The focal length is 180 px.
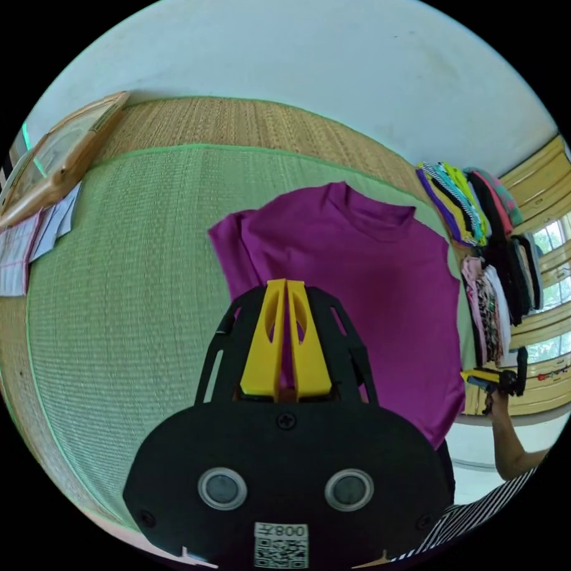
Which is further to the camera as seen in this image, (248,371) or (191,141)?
(191,141)

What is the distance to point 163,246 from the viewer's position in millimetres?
189

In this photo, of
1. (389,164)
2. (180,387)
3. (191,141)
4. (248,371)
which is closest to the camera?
(248,371)

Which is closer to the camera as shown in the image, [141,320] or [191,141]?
[141,320]

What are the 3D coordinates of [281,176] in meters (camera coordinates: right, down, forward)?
(-0.007, -0.190, 0.275)

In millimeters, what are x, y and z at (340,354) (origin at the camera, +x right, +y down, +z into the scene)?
(25, 31, 74)

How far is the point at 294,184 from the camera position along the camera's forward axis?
280 millimetres

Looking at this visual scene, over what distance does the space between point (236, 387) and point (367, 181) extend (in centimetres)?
47.7

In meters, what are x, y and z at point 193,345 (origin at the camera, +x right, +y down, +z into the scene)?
(-0.103, 0.067, 0.177)

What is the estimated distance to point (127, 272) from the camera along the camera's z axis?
0.546 feet

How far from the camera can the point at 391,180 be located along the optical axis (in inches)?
16.49

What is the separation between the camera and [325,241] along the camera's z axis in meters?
0.263

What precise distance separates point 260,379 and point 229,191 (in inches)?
10.14

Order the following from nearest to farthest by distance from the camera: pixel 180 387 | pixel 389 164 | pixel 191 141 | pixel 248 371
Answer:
pixel 248 371 < pixel 180 387 < pixel 191 141 < pixel 389 164

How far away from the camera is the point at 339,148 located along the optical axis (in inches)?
14.42

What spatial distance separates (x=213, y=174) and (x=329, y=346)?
290 mm

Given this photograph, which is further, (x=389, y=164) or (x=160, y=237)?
(x=389, y=164)

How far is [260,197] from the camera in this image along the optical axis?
0.251 m

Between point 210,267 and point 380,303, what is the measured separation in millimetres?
265

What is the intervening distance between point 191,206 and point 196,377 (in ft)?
0.723

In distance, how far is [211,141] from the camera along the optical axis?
24.9cm

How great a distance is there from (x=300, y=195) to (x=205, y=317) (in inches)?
9.03

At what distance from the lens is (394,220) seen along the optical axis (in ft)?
1.118
